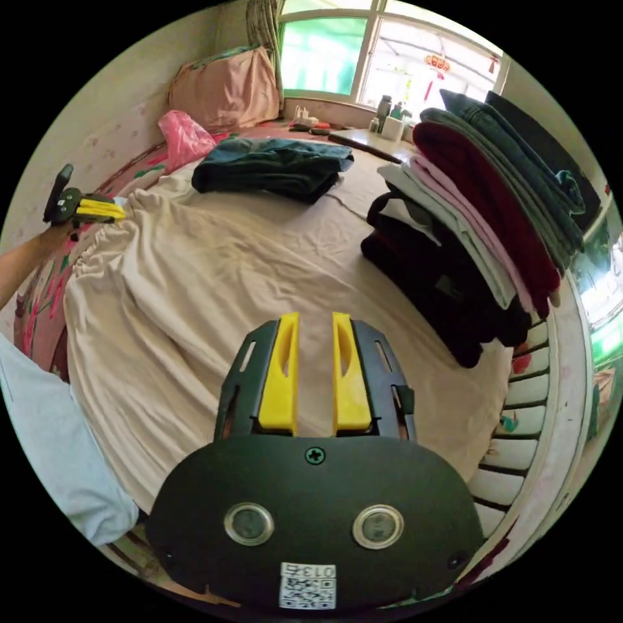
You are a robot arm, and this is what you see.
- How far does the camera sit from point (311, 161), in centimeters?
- 34.0 centimeters or so.
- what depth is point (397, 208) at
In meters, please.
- That's 0.253 meters.
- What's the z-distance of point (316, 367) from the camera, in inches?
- Depth: 11.3 inches.
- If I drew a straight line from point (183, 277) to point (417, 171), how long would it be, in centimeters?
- roughly 46.9 centimeters
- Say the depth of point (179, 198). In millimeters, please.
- Approximately 403 millimeters.
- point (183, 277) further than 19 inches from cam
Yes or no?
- No.
